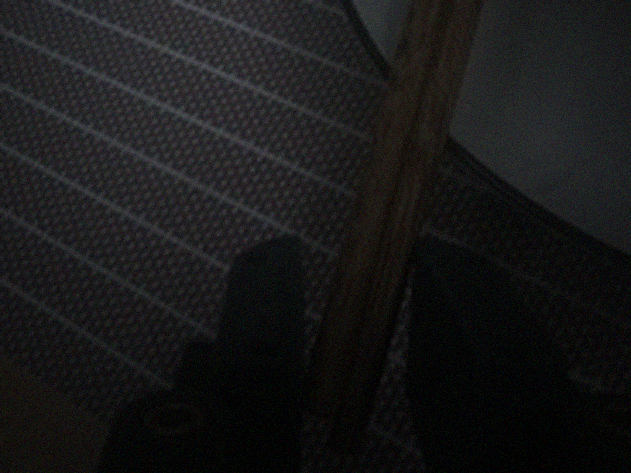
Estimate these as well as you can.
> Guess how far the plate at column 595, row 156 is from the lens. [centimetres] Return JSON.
{"value_cm": 13.5}
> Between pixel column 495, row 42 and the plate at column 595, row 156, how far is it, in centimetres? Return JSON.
{"value_cm": 3.0}
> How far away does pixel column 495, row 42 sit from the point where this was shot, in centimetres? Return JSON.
{"value_cm": 14.7}
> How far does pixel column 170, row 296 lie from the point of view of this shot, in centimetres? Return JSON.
{"value_cm": 14.5}
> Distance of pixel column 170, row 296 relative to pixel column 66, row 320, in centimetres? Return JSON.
{"value_cm": 2.2}
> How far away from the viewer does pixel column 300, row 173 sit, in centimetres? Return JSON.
{"value_cm": 15.2}
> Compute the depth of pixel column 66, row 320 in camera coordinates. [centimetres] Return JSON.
{"value_cm": 14.6}
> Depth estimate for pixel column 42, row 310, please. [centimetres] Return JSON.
{"value_cm": 14.7}
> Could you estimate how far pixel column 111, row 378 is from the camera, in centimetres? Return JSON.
{"value_cm": 13.9}
